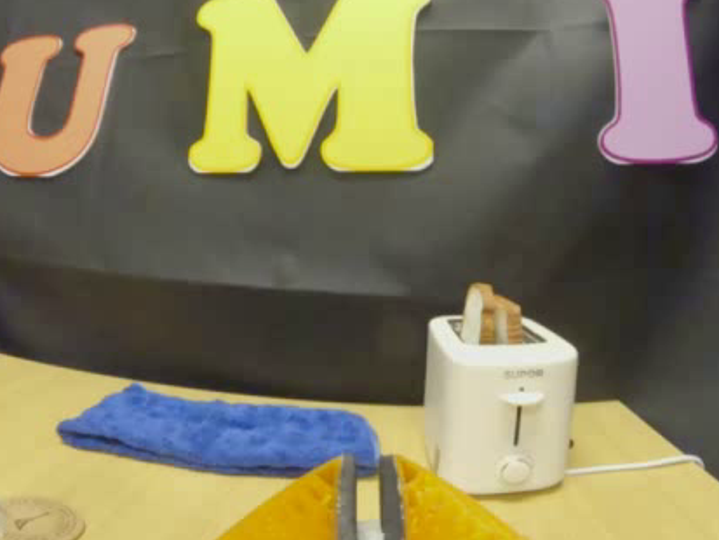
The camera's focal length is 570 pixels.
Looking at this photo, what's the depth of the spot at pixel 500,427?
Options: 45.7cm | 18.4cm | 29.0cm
45.7cm
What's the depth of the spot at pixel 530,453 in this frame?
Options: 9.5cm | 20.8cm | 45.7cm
45.7cm
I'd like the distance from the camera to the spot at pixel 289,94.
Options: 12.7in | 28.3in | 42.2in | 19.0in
28.3in
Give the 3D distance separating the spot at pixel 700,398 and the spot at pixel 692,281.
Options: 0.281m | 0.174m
0.174m
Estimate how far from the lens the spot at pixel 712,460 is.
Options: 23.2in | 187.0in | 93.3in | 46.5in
23.2in
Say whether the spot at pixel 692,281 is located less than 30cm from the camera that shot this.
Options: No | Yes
No
